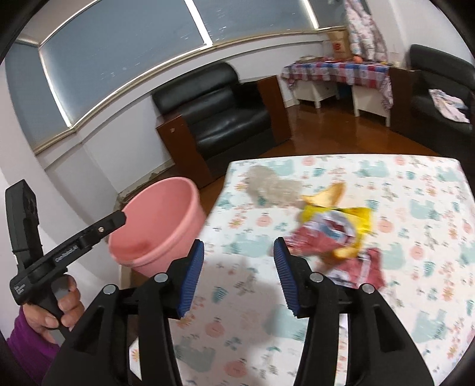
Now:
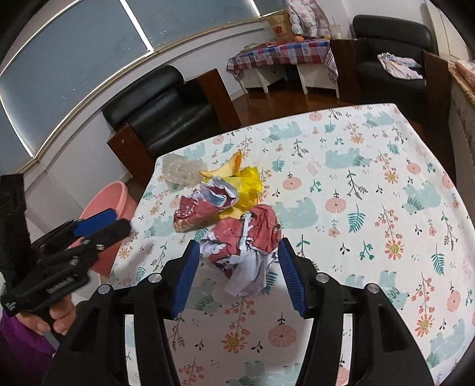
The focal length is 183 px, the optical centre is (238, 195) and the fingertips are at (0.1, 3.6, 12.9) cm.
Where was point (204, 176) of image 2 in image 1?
[307, 201]
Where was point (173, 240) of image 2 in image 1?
[266, 264]
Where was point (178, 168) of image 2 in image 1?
[274, 185]
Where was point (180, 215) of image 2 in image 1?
[291, 243]
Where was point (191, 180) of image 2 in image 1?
[287, 200]
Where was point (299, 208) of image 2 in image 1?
[392, 252]
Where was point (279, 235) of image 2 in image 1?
[382, 274]
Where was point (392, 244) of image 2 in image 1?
[447, 289]
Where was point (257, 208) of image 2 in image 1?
[372, 251]
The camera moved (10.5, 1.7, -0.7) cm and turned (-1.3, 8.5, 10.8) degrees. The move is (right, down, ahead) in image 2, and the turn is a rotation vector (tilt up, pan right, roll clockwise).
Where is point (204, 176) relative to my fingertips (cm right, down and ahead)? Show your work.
In image 1: (307, 201)
Lens distortion: small
Without the rotation = (307, 201) rotated by (1.3, -8.5, -10.8) degrees = (277, 187)
Shift in x = 277 - 204 = 73 px
Pixels from centre = 277 - 238 = 39 px
Depth = (focal length × move right - pixels from centre × move ahead) / shift = (183 × 10.5 - 39 × (-0.7)) / 73 = (1921.5 - (-27.3)) / 73 = 1948.8 / 73 = 26.7 cm
Right of the camera = (x - centre x) × depth / focal length = (204 - 238) × 26.7 / 183 = -5.0 cm
Down from the camera = (y - centre y) × depth / focal length = (176 - 195) × 26.7 / 183 = -2.8 cm
Offset = (right, down, depth) - fingertips = (-5.0, -2.8, 26.7) - (0.1, 3.6, 12.9) = (-5.1, -6.4, 13.8) cm
Is that point where the fingertips would close? no
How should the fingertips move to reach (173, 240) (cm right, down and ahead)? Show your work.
In image 1: (266, 264)
Lens distortion: too large to triangulate
Depth ≈ 23.2 cm
Right of the camera ≈ -8.8 cm
Down from the camera ≈ 6.0 cm
Offset = (right, down, depth) - fingertips = (-8.8, 6.0, 23.2) - (0.1, 3.6, 12.9) = (-8.9, 2.4, 10.3) cm
Is that point where the fingertips would close? no
